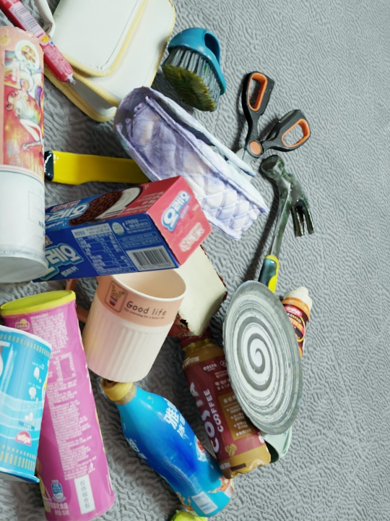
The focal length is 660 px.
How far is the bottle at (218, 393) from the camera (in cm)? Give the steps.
Edges: (180, 326), (243, 473)
Real size ≈ 18.5 cm
Apparent size = √((243 − 180)² + (473 − 326)²) = 160 px
Depth = focal length × real size / apparent size = 660 × 18.5 / 160 = 76.3 cm
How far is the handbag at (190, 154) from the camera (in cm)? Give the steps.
Edges: (120, 102), (256, 220)
Real size ≈ 19.4 cm
Apparent size = √((256 − 120)² + (220 − 102)²) = 180 px
Depth = focal length × real size / apparent size = 660 × 19.4 / 180 = 71.1 cm
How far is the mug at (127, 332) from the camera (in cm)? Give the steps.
Edges: (132, 272), (132, 382)
Real size ≈ 11.0 cm
Apparent size = 382 − 272 = 110 px
Depth = focal length × real size / apparent size = 660 × 11.0 / 110 = 66.0 cm
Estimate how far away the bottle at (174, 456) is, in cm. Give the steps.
Edges: (105, 380), (214, 515)
Real size ≈ 19.2 cm
Apparent size = √((214 − 105)² + (515 − 380)²) = 174 px
Depth = focal length × real size / apparent size = 660 × 19.2 / 174 = 72.8 cm
